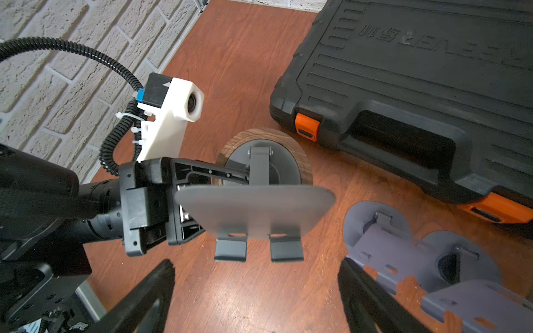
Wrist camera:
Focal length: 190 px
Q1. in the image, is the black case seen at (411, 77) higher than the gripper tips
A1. Yes.

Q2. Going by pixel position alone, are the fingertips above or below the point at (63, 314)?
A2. Above.

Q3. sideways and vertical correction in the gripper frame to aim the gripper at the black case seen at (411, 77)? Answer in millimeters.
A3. 195 millimeters right and 74 millimeters up.

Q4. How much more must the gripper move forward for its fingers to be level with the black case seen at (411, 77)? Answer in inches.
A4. 7.8 inches.

